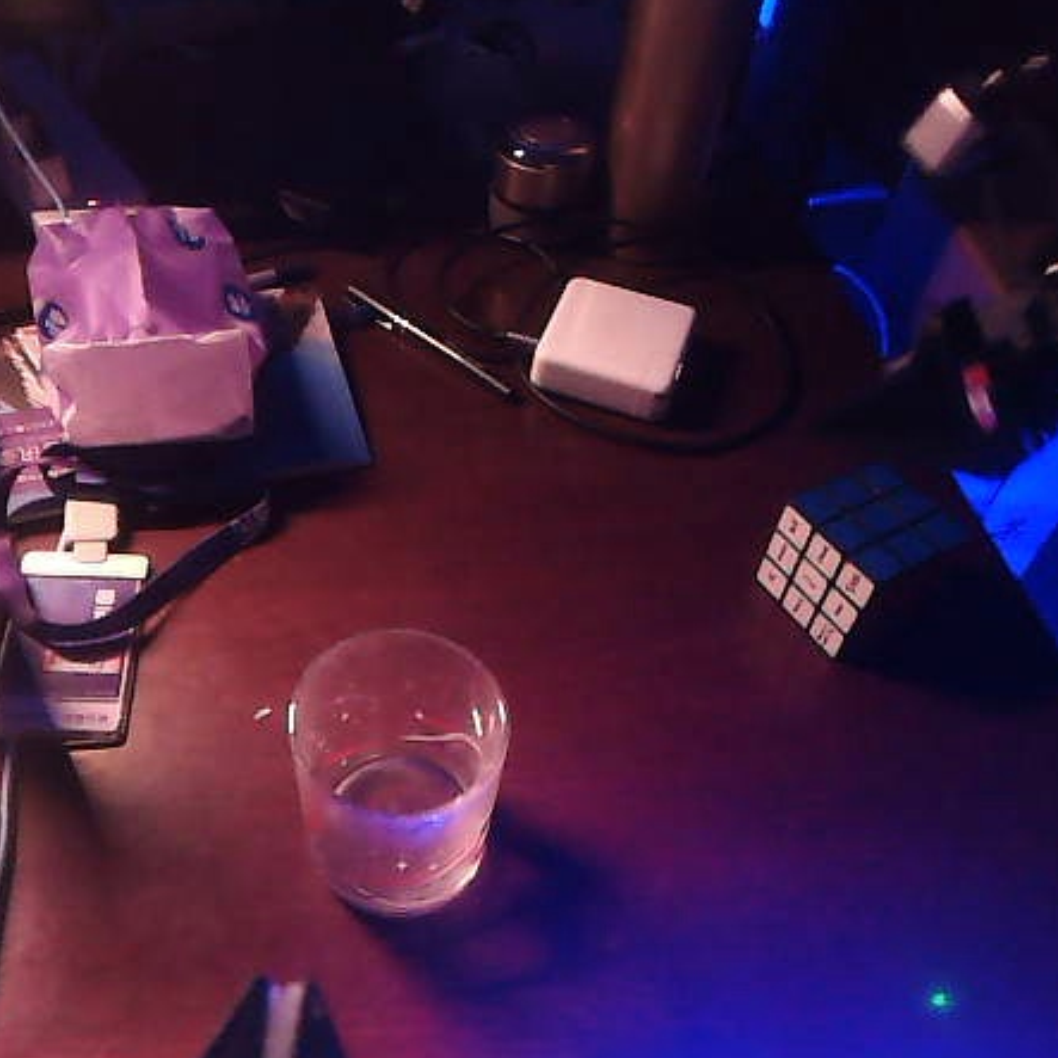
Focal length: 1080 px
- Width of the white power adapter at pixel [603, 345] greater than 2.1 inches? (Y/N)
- Y
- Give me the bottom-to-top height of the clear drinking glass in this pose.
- Approximately 3.7 inches
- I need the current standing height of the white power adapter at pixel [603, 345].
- Approximately 1.1 inches
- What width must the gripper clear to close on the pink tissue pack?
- Approximately 4.5 inches
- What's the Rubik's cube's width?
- Approximately 2.9 inches
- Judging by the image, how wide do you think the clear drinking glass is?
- Approximately 2.8 inches
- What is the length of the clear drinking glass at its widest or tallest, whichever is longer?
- Approximately 4.5 inches
